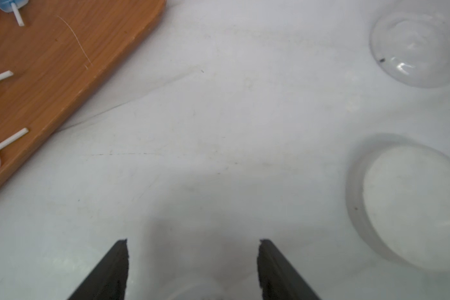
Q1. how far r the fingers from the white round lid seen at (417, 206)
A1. 110 mm

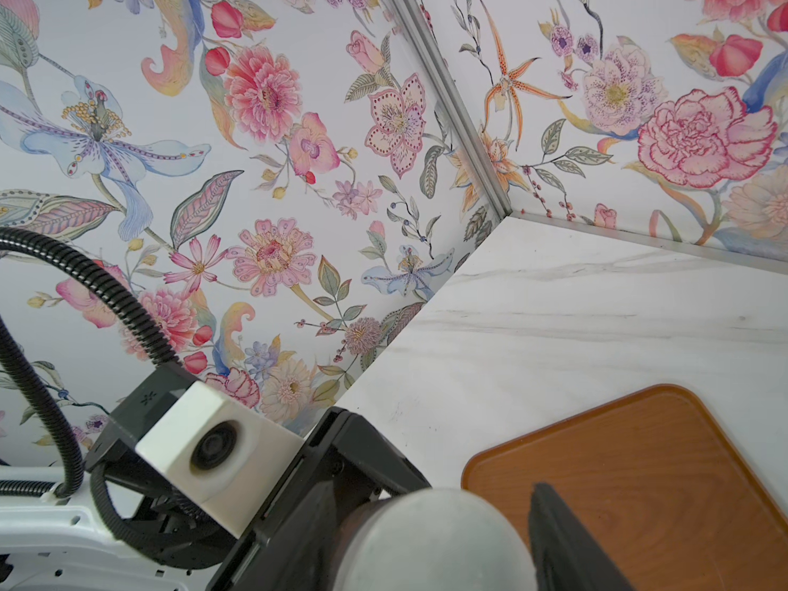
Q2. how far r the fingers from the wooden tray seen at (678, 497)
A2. 394 mm

